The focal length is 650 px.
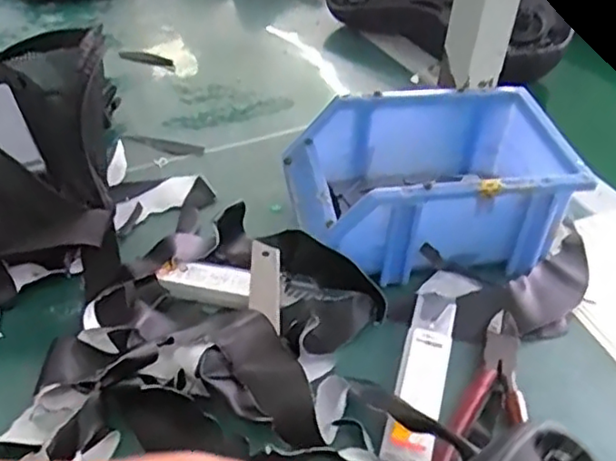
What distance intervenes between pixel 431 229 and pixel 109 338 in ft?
0.672

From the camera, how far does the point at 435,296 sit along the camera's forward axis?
15.97 inches

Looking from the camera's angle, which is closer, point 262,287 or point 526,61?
point 262,287

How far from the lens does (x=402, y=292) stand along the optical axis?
16.48 inches

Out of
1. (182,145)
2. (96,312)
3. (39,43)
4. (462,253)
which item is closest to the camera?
(96,312)

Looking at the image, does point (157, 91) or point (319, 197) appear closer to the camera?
point (319, 197)

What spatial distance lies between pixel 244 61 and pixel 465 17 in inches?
22.54

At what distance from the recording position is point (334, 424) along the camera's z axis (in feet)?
1.124

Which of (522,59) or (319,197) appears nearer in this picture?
(319,197)

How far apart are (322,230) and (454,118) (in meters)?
0.160

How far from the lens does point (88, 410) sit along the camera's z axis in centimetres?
32.8

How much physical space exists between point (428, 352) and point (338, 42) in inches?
19.86

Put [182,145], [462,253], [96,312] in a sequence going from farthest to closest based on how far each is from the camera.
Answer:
[182,145] → [462,253] → [96,312]

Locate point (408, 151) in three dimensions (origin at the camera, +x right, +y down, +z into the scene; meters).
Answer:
(0.078, -0.061, 0.499)

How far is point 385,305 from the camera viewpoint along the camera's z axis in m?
0.404

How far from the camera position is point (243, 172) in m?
0.516

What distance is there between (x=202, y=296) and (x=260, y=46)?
2.491ft

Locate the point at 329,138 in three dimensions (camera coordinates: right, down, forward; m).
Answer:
(0.016, -0.068, 0.478)

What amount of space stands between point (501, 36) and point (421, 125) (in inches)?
6.24

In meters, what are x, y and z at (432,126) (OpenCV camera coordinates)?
(0.094, -0.079, 0.492)

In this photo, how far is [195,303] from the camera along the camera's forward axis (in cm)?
40.4

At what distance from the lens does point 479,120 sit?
0.492 metres

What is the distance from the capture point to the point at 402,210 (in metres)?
0.385
